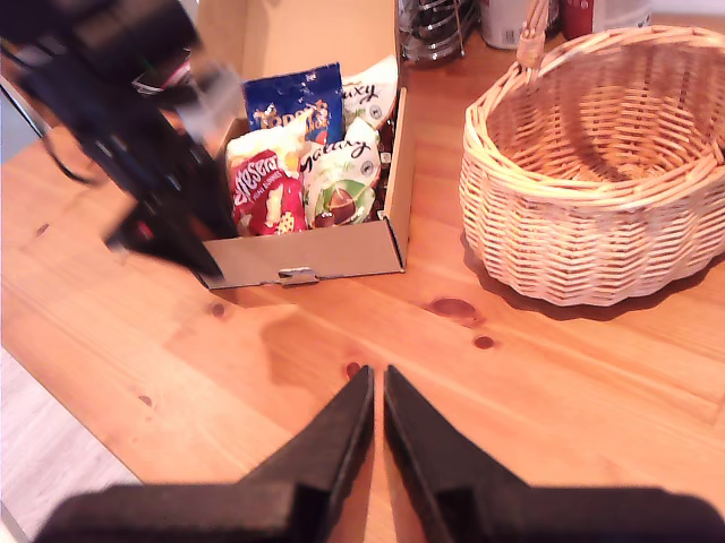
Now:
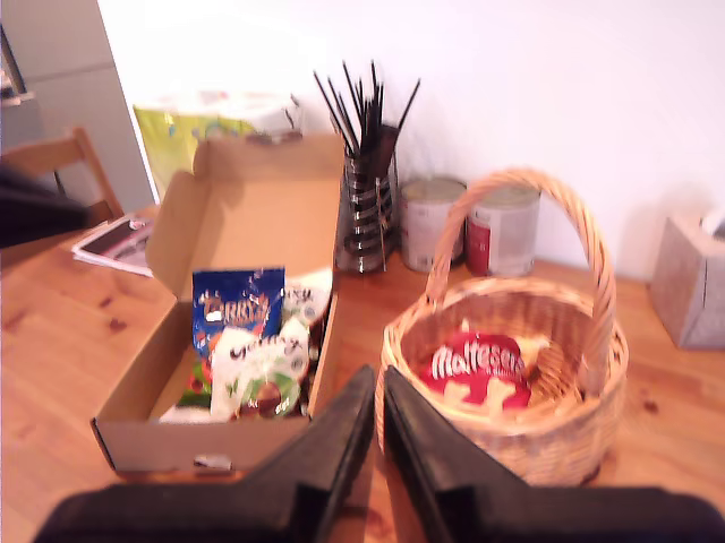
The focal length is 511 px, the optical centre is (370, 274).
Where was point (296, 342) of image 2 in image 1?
[363, 144]
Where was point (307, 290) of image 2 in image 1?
[370, 85]
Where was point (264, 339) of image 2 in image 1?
[329, 147]
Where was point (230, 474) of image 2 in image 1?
[317, 282]
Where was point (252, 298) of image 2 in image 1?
[308, 103]
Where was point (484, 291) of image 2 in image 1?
[592, 47]
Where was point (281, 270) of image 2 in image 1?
[335, 67]
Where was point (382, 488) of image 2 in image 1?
[473, 282]
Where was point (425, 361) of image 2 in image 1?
[518, 145]
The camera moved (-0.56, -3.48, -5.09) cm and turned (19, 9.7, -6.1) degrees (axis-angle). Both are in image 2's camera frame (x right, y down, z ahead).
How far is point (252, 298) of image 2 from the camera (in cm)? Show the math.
Match in image 1: (308, 103)
Lens distortion: small
Without the rotation = (308, 103) rotated by (-19, -9.7, 6.1) degrees = (232, 266)
Shift in y = 266 - 298 = -32 px
Pixels from centre = 266 - 274 = -8 px
Depth = (focal length × move down - pixels from centre × move ahead) / shift = (511 × (-3.48) - (-8) × (-5.09)) / (-32) = (-1778.28 - 40.72) / (-32) = -1819 / (-32) = 56.8 cm
